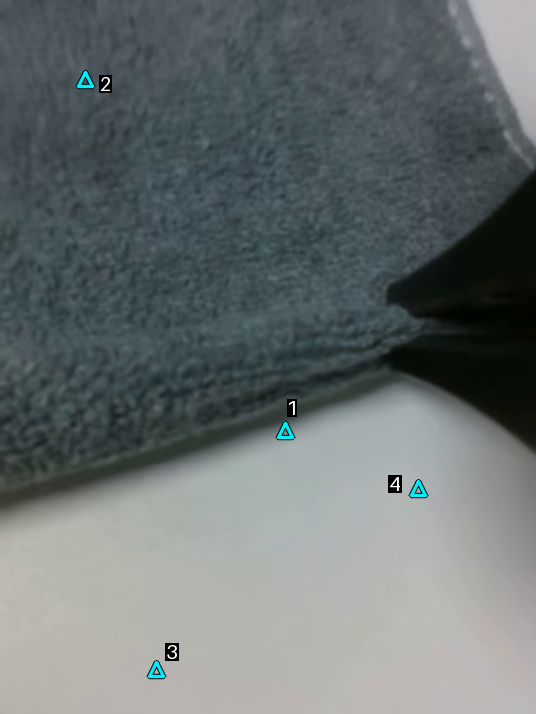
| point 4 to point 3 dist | 2 inches |
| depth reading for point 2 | 5 inches |
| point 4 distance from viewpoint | 5 inches |
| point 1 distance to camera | 5 inches |
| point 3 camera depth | 4 inches |
